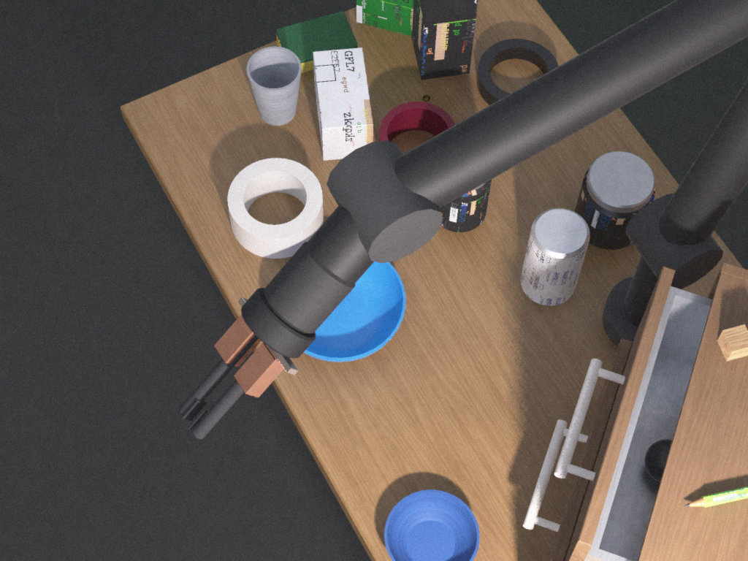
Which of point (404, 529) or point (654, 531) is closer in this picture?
point (654, 531)

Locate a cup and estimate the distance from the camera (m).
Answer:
(275, 76), 1.736 m

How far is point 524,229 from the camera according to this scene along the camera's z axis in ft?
5.506

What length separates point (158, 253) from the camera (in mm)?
2708

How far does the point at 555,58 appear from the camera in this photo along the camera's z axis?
180.4cm

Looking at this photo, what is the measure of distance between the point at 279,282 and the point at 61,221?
5.439ft

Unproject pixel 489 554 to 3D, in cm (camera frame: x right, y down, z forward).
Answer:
(12.5, 29.6, 148.2)

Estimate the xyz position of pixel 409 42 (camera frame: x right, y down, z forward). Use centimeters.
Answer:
(4.7, -31.4, 181.3)

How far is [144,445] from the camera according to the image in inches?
98.96

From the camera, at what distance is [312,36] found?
1.783 m

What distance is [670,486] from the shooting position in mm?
1170

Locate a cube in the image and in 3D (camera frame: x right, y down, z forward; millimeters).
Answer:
(734, 342), at (319, 55, 1213)

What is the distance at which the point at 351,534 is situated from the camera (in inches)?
95.98

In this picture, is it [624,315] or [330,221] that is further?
[624,315]

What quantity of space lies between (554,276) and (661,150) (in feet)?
4.470

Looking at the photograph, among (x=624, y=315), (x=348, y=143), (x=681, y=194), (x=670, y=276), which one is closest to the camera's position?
(x=670, y=276)

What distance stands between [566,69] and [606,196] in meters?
0.481

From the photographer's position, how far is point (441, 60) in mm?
1753

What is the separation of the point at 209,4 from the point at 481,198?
156.3 centimetres
